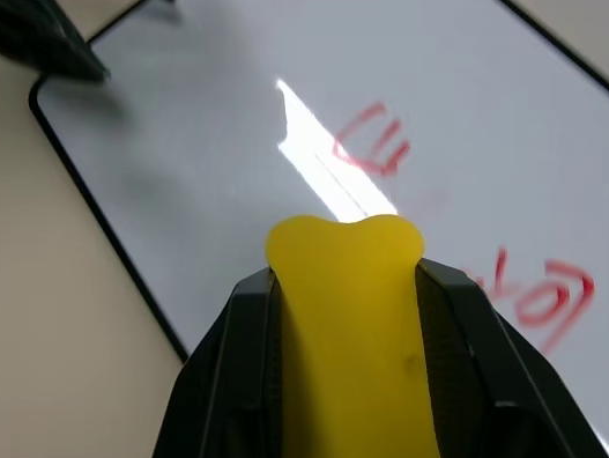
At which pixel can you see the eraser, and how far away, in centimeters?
(358, 355), 8.8 centimeters

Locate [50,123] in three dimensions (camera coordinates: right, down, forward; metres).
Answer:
(-0.118, -0.049, 0.210)

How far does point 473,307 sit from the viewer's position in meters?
0.07

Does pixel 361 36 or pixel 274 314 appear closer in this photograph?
pixel 274 314

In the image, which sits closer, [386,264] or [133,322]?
[386,264]

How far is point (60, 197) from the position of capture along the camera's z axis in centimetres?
20.1

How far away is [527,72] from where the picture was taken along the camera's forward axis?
0.19m

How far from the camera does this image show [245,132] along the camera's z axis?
0.20 m

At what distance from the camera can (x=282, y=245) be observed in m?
0.10

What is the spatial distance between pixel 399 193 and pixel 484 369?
123 mm

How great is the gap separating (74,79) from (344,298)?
0.12 m

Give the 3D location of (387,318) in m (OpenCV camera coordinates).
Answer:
(0.017, 0.018, 0.091)

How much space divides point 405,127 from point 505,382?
0.461 feet

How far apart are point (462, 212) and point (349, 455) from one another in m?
0.12

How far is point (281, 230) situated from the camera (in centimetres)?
9.7

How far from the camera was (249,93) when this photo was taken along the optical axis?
0.20 metres

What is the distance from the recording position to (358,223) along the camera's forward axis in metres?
0.10
